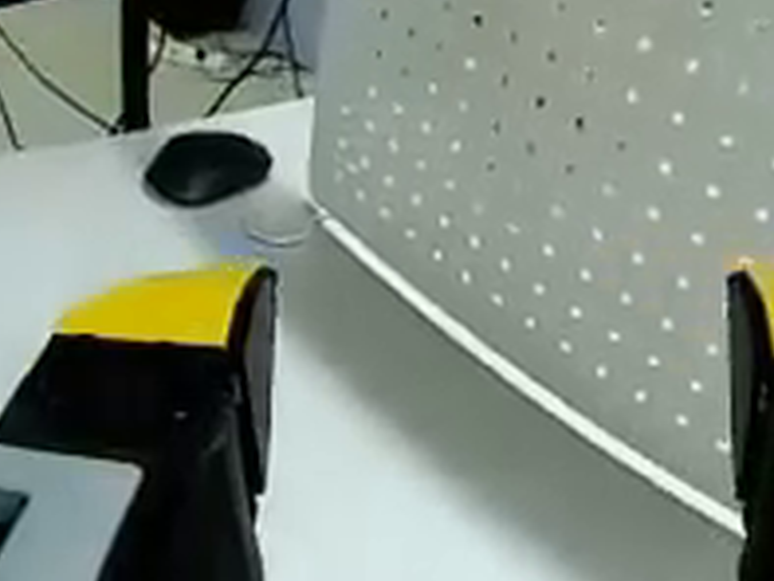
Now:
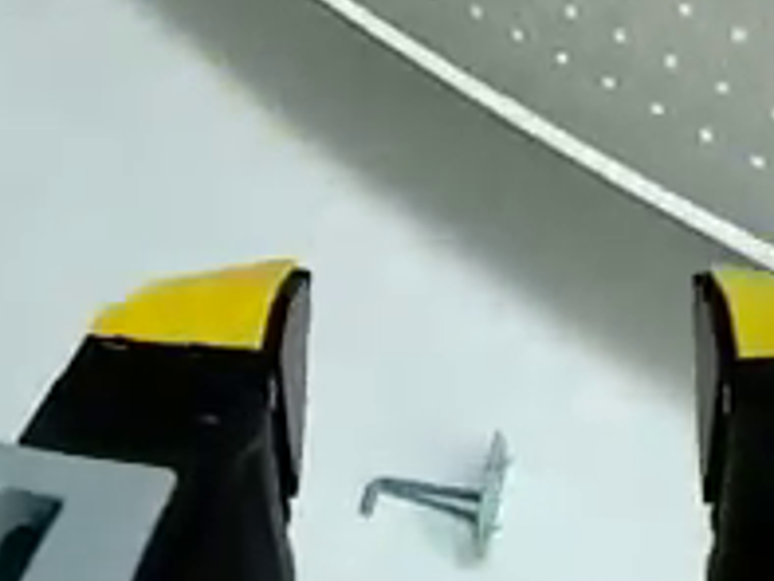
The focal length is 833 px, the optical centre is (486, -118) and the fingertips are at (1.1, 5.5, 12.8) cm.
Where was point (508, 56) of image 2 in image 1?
[570, 358]
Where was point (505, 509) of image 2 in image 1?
out of view
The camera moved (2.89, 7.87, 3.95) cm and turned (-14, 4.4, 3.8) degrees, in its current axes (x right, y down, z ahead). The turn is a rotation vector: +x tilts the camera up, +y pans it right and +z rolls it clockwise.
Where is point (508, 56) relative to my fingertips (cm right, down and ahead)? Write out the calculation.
Same point in image 1: (570, 358)
Lens distortion: too large to triangulate
Depth by eye ~ 39.2 cm
Right of the camera ~ 1.0 cm
Down from the camera ~ 8.4 cm
From the fingertips = (right, down, depth) - fingertips = (1.0, 8.4, 39.2) - (1.1, 5.5, 12.8) = (-0.1, 2.9, 26.4) cm
If I closed now, would that point be between the fingertips? no
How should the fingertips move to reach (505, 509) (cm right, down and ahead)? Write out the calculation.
Same point in image 1: out of view, so can't triangulate
Depth by eye ~ 21.1 cm
Right of the camera ~ 0.6 cm
Down from the camera ~ 20.1 cm
From the fingertips = (right, down, depth) - fingertips = (0.6, 20.1, 21.1) - (1.1, 5.5, 12.8) = (-0.5, 14.6, 8.3) cm
If I closed now, would that point be between the fingertips? no
